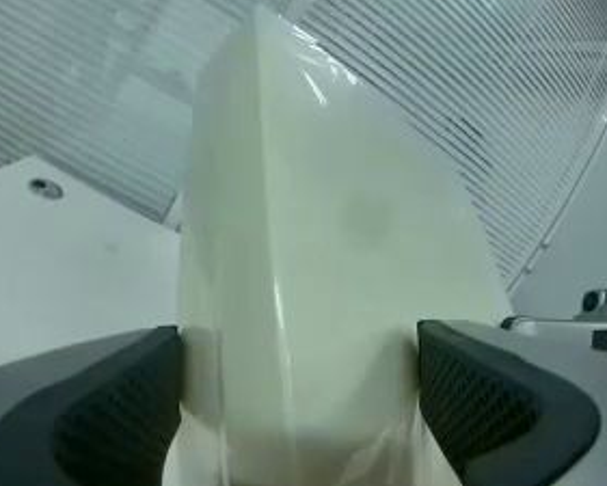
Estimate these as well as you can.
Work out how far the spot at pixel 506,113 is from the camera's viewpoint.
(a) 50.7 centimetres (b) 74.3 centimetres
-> (b) 74.3 centimetres
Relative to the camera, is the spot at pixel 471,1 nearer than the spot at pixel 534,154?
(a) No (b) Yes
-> (b) Yes
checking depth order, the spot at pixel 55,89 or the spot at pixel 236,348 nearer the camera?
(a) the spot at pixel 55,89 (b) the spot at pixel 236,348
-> (b) the spot at pixel 236,348
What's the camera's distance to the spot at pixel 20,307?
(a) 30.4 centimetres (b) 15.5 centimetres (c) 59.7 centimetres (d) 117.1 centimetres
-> (a) 30.4 centimetres
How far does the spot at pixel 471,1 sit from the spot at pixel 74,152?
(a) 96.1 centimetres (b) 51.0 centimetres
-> (a) 96.1 centimetres
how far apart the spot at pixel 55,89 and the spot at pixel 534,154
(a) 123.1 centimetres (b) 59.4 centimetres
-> (a) 123.1 centimetres
